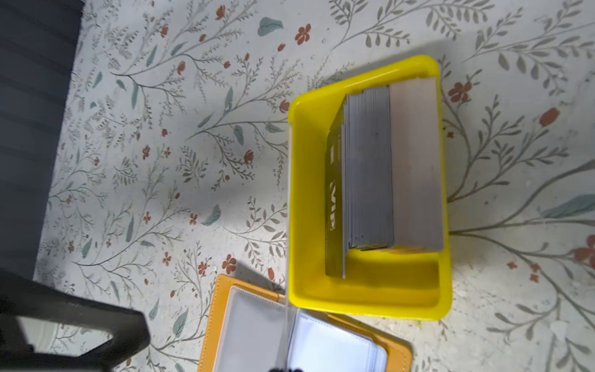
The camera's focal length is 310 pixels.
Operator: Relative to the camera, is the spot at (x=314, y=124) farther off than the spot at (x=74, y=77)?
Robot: Nope.
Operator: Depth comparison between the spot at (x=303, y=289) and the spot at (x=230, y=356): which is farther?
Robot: The spot at (x=230, y=356).
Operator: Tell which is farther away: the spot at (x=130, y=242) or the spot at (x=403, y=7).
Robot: The spot at (x=130, y=242).
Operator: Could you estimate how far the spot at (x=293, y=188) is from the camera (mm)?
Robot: Approx. 212 millimeters.
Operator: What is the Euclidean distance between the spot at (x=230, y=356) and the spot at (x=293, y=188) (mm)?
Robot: Approx. 144 millimeters.
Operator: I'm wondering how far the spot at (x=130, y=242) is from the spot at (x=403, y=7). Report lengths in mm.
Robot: Approx. 362 millimeters.
